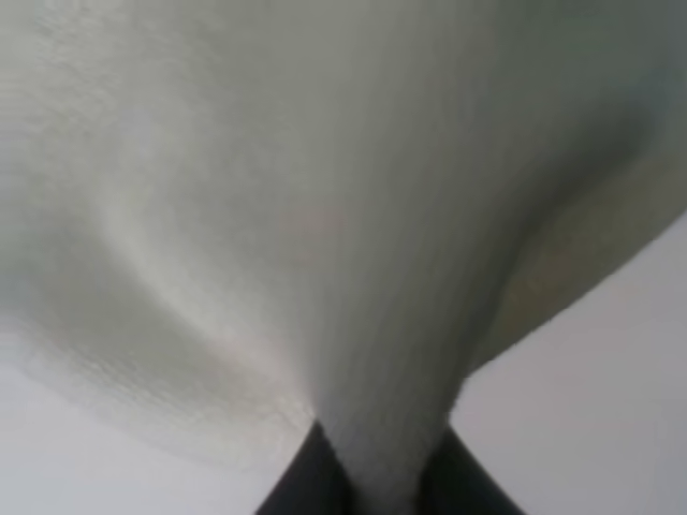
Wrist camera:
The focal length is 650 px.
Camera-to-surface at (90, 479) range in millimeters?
234
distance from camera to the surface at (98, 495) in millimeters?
236
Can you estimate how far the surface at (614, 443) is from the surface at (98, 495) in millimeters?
185
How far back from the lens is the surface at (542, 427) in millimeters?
233
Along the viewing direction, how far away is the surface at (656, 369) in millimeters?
224
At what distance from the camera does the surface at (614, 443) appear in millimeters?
235
